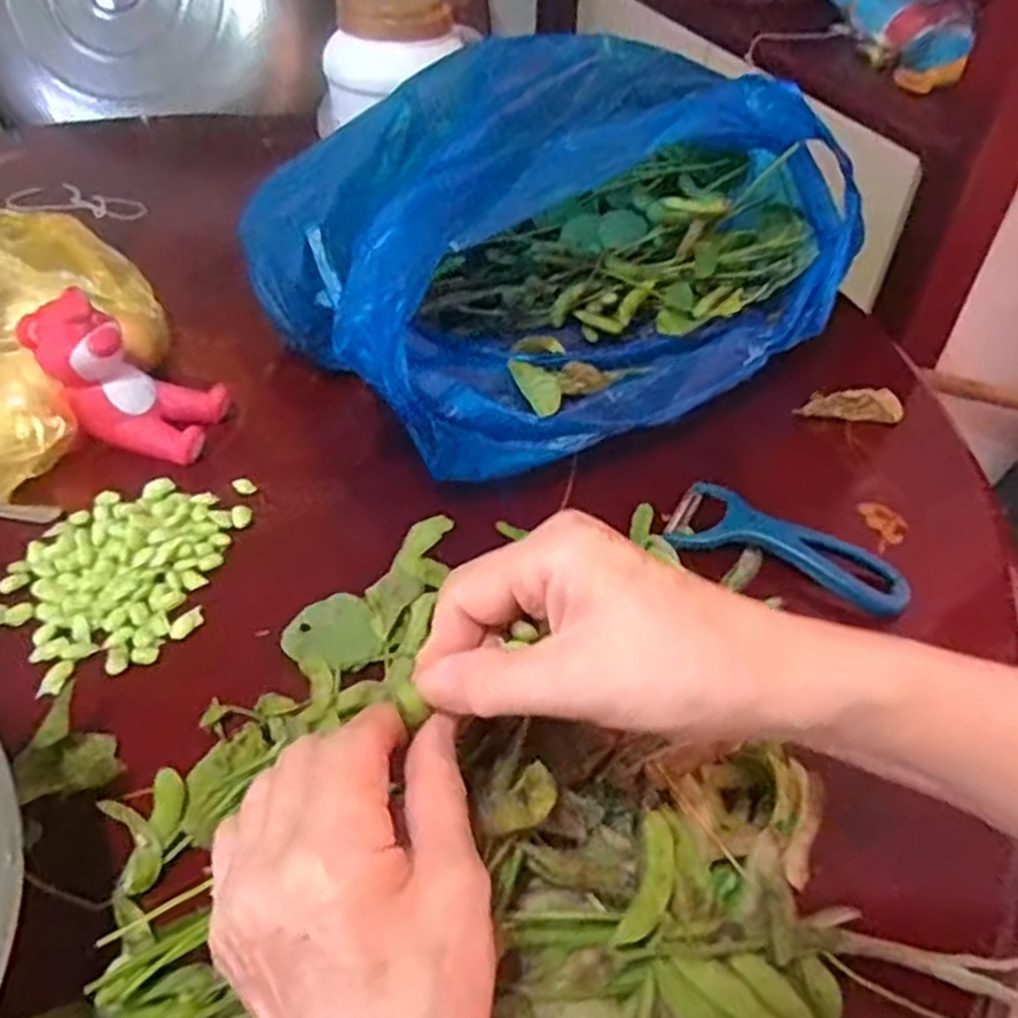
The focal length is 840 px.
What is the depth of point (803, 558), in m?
0.505
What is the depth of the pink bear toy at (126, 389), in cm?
54.7
